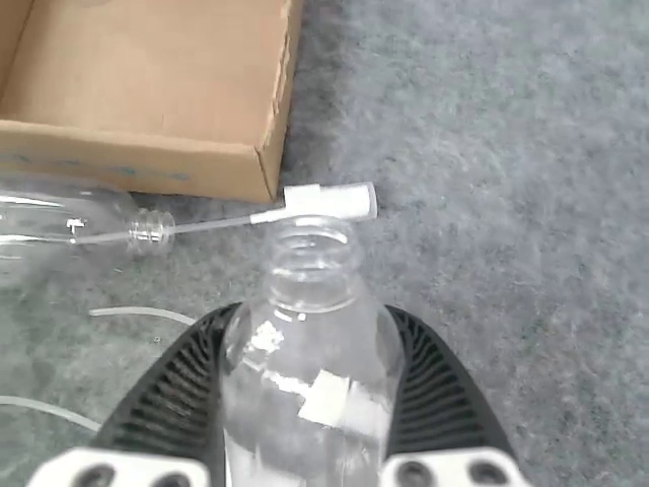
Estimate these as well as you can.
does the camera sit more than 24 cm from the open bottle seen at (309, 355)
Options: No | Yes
No
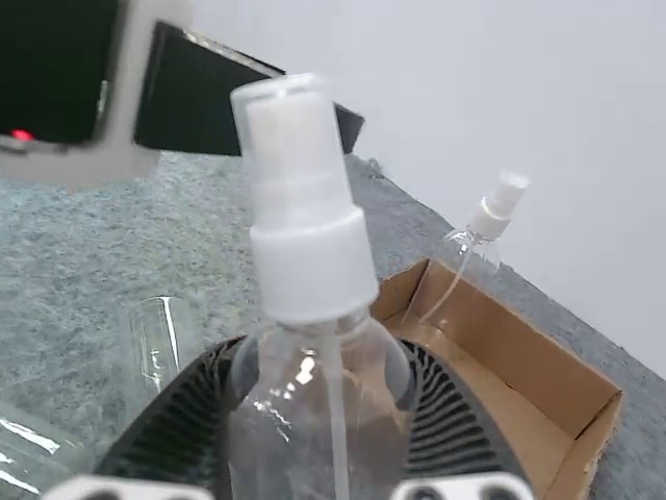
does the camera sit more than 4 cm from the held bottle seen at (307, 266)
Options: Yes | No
Yes
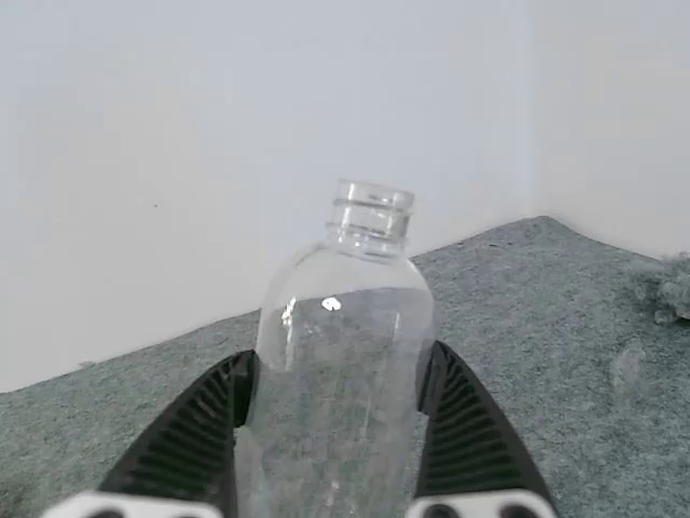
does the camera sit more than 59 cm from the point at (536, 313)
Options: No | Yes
No
